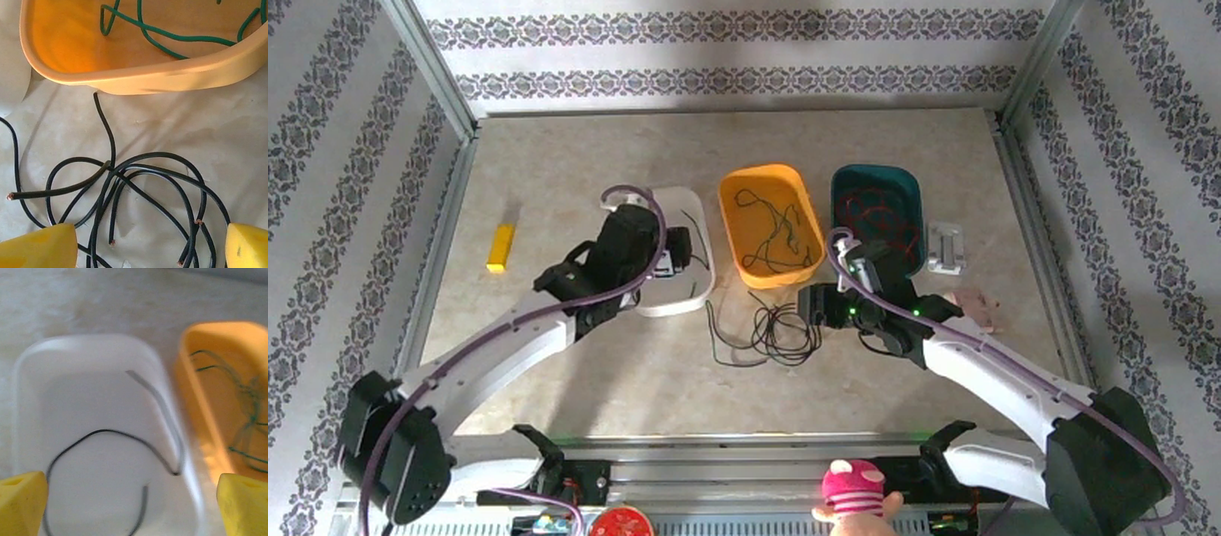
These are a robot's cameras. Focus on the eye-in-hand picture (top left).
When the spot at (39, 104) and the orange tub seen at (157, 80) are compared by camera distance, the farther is the spot at (39, 104).
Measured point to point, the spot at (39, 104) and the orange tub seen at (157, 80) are 14 cm apart.
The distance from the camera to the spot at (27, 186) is 24 cm.
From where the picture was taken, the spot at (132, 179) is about 20 cm away.
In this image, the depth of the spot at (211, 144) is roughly 18 cm.
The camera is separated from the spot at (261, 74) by 18 cm.
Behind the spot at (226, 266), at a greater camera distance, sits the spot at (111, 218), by 4 cm.
